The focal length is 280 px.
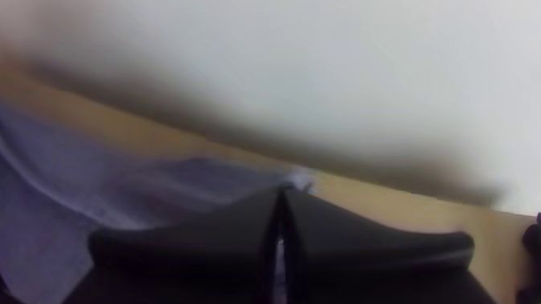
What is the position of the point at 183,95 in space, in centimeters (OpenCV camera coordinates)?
(-14.3, -8.9, 42.6)

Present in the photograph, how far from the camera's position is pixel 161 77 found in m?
0.410

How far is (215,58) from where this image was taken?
14.57 inches

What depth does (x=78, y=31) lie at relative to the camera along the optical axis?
383mm

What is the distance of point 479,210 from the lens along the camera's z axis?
0.282 meters

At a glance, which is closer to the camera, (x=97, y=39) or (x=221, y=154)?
(x=221, y=154)

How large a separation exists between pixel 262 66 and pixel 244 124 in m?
0.107

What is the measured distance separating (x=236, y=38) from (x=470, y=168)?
44.7 centimetres

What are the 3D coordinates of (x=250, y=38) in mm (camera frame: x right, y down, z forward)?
(-28, -148, 340)

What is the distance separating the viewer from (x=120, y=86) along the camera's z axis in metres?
0.443

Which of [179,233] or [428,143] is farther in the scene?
[428,143]

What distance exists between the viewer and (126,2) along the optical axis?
332 mm

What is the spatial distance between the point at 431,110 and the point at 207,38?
0.338 meters

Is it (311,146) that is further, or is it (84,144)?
(311,146)

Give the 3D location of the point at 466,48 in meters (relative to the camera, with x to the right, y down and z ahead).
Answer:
(0.257, -0.129, 0.273)

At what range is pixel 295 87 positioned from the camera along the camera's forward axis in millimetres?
375

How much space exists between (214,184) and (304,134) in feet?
0.708

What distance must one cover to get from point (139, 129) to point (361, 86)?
290 millimetres

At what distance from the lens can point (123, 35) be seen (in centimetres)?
37.3

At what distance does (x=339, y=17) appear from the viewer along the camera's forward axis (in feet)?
0.971

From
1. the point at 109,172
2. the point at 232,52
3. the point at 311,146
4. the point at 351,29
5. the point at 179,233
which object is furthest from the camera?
the point at 311,146

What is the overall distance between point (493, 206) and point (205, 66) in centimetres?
63.3

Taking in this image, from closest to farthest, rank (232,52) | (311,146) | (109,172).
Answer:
1. (109,172)
2. (232,52)
3. (311,146)
